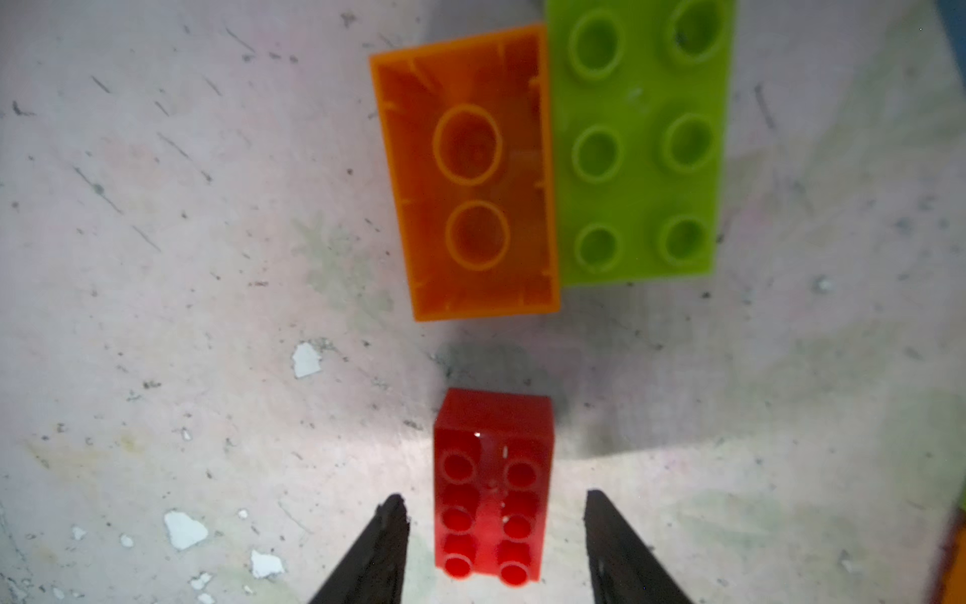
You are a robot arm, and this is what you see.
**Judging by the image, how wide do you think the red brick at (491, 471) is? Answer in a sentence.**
I'd say 3 cm.

